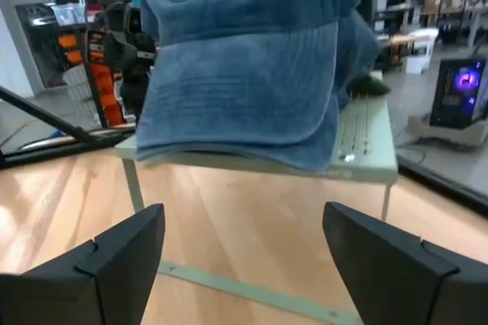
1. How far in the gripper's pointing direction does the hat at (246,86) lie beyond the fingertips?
12.4 cm
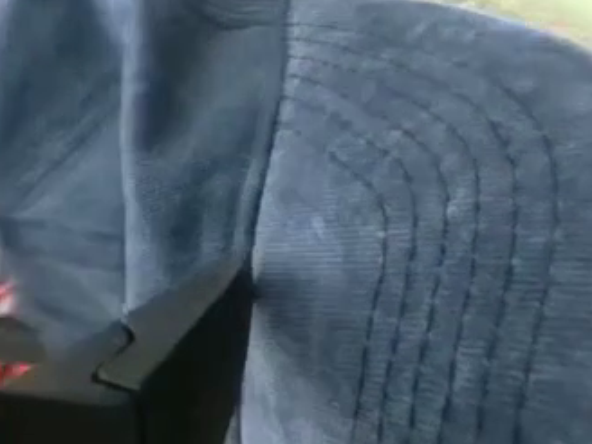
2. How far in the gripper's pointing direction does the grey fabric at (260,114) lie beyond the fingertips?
0.8 cm
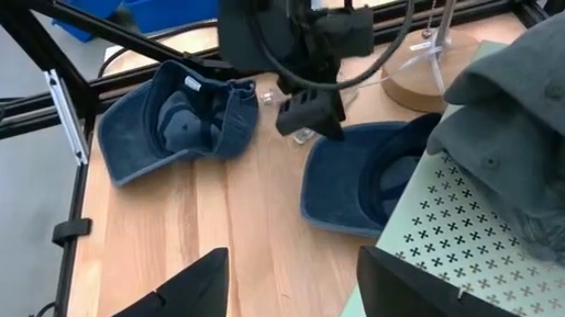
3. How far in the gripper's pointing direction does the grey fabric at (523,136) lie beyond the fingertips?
11.6 cm
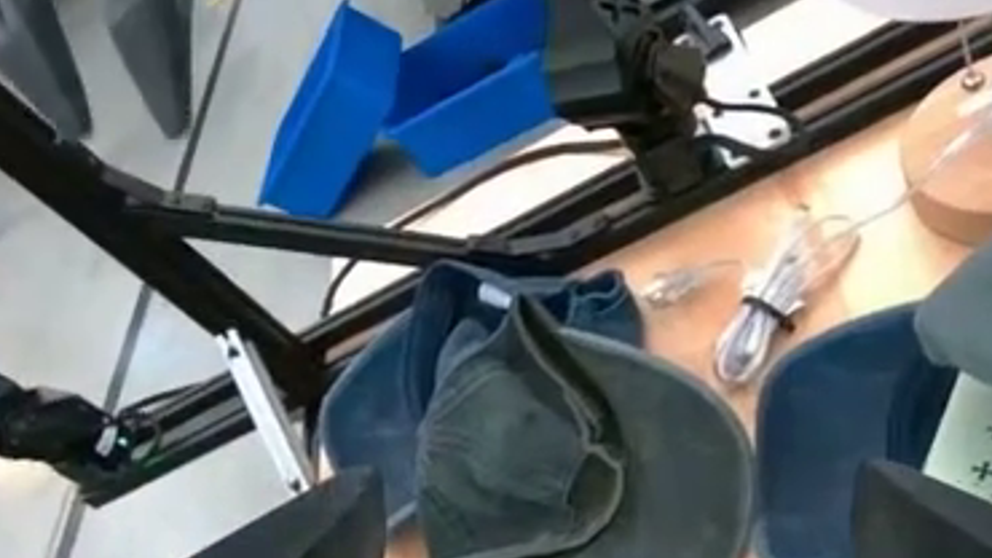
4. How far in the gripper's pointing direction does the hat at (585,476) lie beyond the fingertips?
36.8 cm
